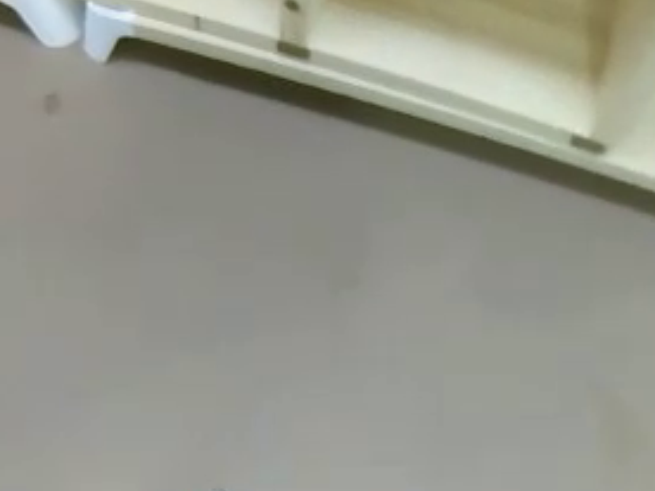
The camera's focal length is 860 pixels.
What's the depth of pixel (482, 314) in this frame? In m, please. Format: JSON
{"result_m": 0.53}
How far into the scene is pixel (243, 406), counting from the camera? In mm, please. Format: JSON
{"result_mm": 498}
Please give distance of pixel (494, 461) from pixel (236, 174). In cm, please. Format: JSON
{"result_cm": 24}
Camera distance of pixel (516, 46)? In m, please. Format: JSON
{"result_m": 0.52}
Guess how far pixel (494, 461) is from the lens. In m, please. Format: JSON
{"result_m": 0.49}
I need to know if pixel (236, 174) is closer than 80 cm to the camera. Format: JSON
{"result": true}
